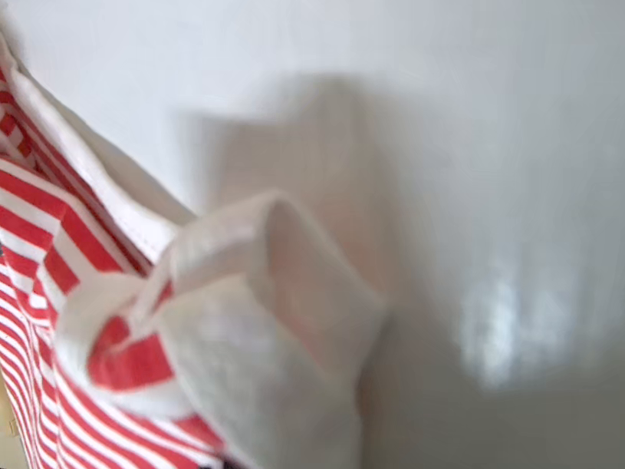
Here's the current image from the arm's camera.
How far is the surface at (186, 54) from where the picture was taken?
about 66 millimetres

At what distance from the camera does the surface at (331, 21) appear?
about 48 millimetres

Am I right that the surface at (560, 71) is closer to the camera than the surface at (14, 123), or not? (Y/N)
Y

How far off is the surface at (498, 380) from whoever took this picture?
about 54 millimetres

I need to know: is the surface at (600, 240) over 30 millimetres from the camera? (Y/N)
Y

